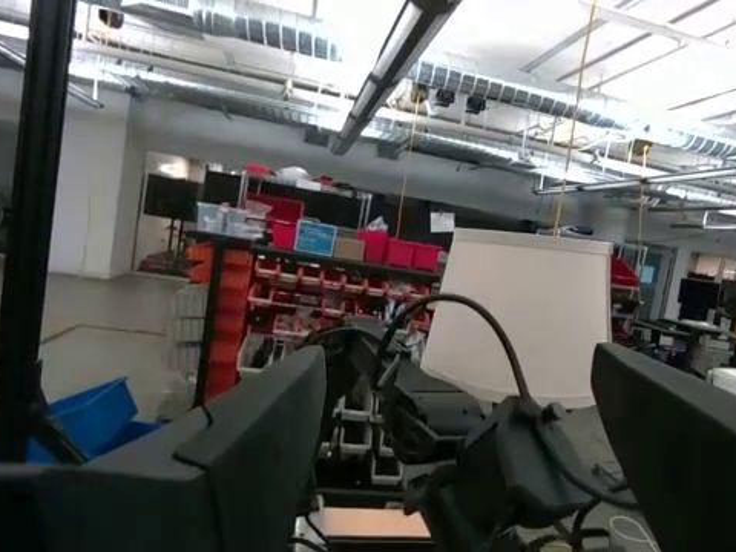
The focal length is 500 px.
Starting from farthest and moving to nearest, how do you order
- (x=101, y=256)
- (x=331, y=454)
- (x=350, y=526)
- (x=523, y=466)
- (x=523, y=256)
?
(x=101, y=256) → (x=331, y=454) → (x=350, y=526) → (x=523, y=256) → (x=523, y=466)

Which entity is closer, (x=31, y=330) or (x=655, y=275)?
(x=31, y=330)

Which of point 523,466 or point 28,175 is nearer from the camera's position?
point 523,466

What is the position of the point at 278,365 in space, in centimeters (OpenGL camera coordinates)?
(-1.6, -1.7, -9.3)

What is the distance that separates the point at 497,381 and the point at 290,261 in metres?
1.981

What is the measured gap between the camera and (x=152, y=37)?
4691 millimetres

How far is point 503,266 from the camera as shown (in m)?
0.626

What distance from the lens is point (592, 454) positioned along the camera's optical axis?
11.254ft

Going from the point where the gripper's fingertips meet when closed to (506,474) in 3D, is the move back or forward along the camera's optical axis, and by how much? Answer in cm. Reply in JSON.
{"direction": "forward", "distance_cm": 18.7}

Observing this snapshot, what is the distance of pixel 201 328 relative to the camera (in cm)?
289.6

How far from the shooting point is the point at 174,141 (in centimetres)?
560.8

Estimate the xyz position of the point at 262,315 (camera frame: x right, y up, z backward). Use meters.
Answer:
(-0.543, -0.206, -2.640)

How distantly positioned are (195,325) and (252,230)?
63.7cm

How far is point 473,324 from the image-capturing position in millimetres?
636

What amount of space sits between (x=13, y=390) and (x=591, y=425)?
163.65 inches

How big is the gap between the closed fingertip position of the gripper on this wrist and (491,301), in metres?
0.540

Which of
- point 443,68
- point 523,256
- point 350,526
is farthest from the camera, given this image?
point 443,68

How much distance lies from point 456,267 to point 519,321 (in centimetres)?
11.9

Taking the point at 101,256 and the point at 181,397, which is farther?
the point at 101,256

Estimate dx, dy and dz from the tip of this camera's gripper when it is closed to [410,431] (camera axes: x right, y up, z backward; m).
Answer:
(0.015, -0.104, -0.279)

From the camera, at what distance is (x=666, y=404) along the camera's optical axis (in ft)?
0.247

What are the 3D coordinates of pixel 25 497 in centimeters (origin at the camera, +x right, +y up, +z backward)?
(-2.4, -1.6, -3.7)

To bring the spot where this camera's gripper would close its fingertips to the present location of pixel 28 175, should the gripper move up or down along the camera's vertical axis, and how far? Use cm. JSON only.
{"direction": "up", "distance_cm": 14.5}

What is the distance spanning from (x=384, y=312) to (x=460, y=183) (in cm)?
352.3

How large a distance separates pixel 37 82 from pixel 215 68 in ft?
15.015

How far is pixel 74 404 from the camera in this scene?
7.653 feet

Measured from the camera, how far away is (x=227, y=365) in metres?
2.782
